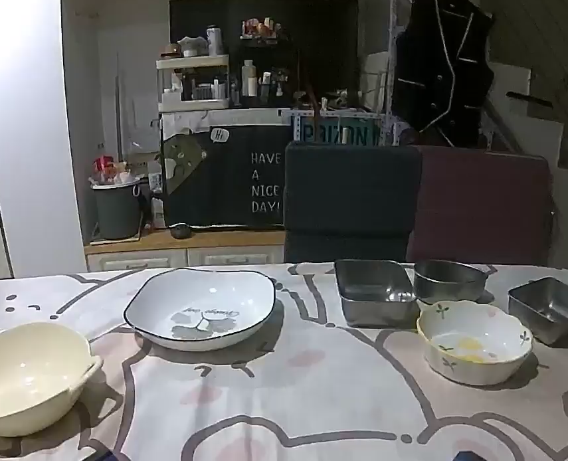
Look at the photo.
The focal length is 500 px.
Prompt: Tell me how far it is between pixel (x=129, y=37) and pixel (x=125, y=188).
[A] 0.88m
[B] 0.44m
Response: A

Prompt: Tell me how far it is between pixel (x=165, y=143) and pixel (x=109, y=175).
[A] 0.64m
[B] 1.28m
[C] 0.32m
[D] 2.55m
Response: C

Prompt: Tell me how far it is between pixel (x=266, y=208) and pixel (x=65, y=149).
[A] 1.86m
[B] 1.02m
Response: B

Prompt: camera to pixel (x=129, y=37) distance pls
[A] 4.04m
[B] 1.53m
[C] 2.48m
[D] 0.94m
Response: C

